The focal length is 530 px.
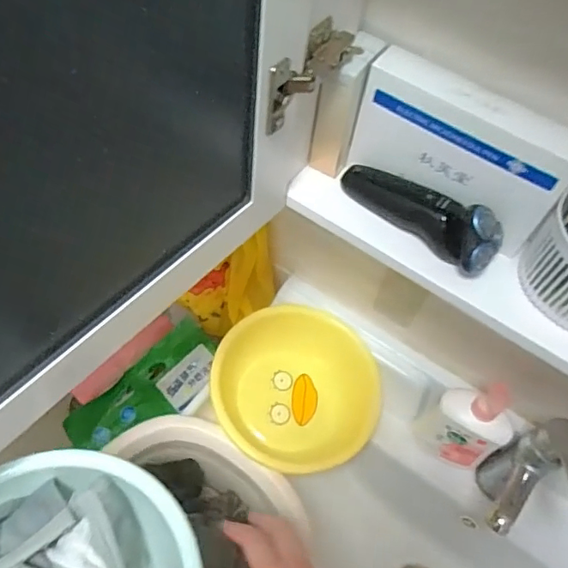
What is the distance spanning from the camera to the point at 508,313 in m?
0.484

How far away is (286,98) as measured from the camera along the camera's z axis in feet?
1.321

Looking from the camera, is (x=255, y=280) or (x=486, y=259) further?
(x=255, y=280)

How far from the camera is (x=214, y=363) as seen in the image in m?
0.699

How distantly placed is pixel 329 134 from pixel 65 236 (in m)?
0.254

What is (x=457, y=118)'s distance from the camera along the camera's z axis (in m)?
0.429

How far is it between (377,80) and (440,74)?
0.052 m

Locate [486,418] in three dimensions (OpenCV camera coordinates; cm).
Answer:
(24.7, 16.4, 64.3)

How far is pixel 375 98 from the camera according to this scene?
463mm

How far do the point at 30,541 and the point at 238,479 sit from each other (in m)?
0.289

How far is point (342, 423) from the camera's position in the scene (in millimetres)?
731

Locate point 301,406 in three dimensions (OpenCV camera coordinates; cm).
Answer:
(2.6, 17.7, 76.3)

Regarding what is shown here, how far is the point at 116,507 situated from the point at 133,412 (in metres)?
0.419

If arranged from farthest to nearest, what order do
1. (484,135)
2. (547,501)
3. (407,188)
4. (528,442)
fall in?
(547,501) → (528,442) → (407,188) → (484,135)

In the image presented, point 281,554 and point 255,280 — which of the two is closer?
point 281,554

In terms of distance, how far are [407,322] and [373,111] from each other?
34.4 cm

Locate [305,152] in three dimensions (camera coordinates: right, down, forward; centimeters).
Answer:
(2.1, -13.0, 52.0)

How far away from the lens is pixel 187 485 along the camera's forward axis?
658mm

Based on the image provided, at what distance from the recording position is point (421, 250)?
51.3 centimetres

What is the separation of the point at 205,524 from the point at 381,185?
1.361ft

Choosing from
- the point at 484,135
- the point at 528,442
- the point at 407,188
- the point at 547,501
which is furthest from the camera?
the point at 547,501

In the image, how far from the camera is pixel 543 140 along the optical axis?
1.353ft

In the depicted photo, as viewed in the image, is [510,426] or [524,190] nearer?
[524,190]
